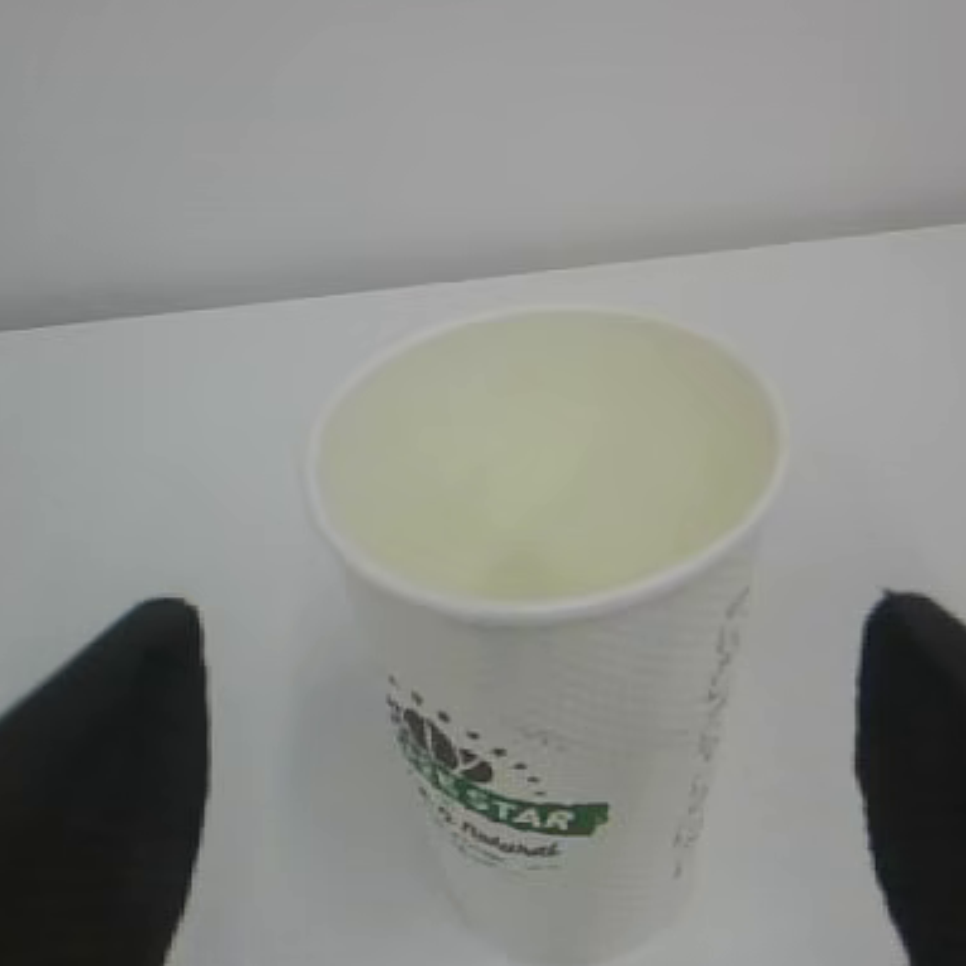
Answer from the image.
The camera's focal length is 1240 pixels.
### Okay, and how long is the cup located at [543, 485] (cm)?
About 12.2 centimetres.

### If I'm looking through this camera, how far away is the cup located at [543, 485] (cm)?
About 27.0 centimetres.

